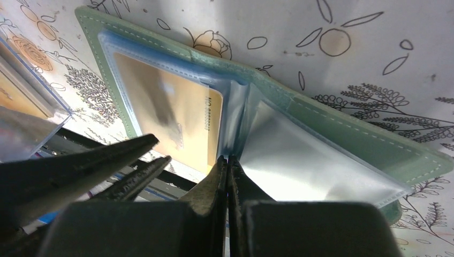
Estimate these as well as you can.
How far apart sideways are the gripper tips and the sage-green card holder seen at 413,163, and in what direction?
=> right 7.4 cm
